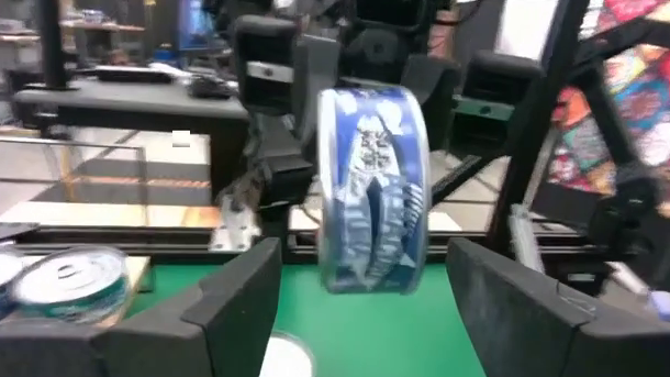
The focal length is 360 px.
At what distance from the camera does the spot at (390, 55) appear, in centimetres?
about 22.0 cm
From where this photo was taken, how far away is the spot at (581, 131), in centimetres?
about 228.4 cm
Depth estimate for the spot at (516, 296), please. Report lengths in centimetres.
about 7.2 cm
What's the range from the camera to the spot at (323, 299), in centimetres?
about 44.7 cm
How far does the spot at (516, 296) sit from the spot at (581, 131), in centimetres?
about 273.4 cm
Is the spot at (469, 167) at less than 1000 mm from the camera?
yes
